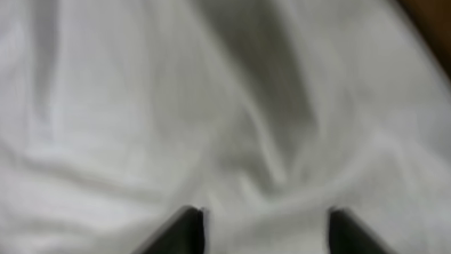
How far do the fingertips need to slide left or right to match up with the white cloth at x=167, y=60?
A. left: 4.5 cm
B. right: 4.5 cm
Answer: A. left: 4.5 cm
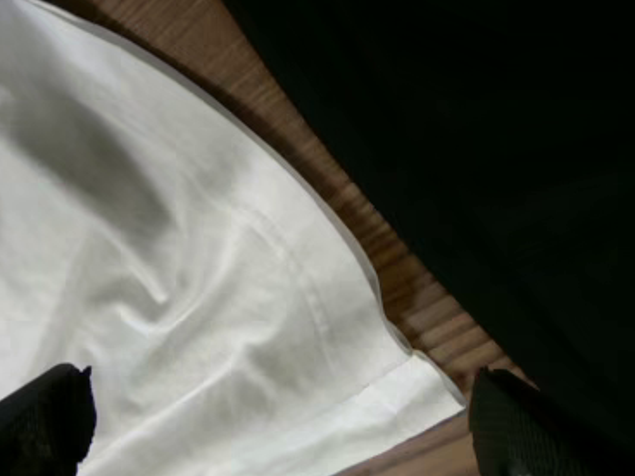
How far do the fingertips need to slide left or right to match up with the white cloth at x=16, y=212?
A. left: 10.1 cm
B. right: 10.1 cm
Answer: A. left: 10.1 cm
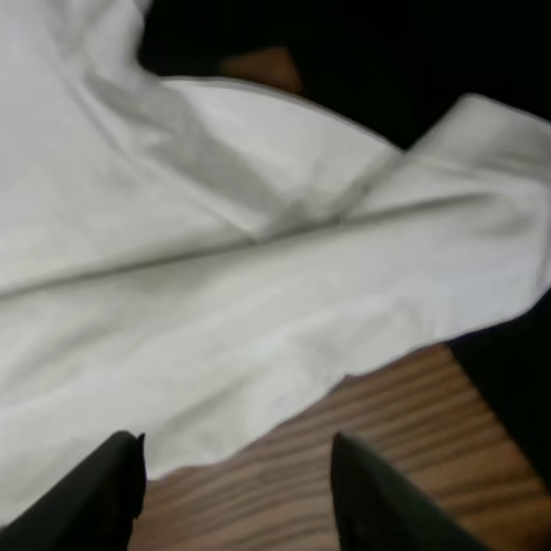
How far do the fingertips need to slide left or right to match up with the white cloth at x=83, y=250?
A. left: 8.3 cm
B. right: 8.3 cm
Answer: A. left: 8.3 cm
